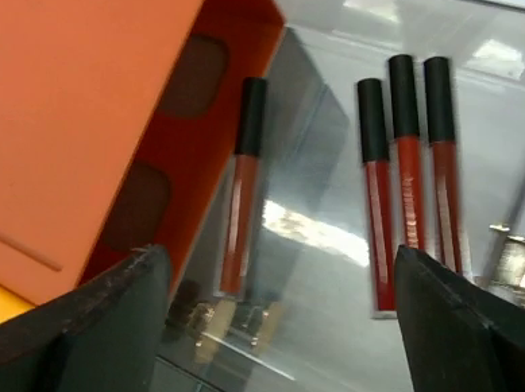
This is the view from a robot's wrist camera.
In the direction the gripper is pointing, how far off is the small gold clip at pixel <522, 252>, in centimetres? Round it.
around 2 centimetres
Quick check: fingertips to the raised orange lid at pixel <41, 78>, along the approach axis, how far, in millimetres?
around 97 millimetres
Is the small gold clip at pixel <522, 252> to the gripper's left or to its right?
right
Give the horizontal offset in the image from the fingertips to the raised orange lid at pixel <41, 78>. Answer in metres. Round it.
left 0.10 metres
